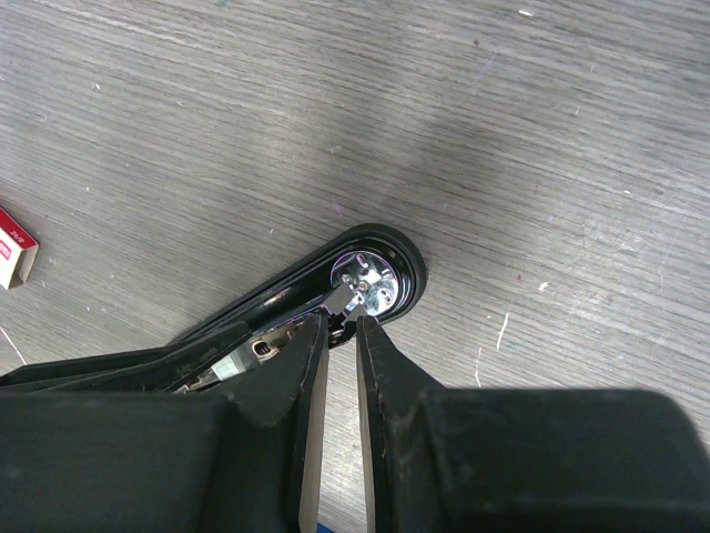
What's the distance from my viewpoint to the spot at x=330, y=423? 22.7 cm or so.
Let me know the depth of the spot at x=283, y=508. Looks like 6.6 cm.
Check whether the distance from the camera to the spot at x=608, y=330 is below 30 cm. Yes.
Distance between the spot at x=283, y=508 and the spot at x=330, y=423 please roughly 16.7 cm
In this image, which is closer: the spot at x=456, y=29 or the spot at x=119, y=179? The spot at x=456, y=29.
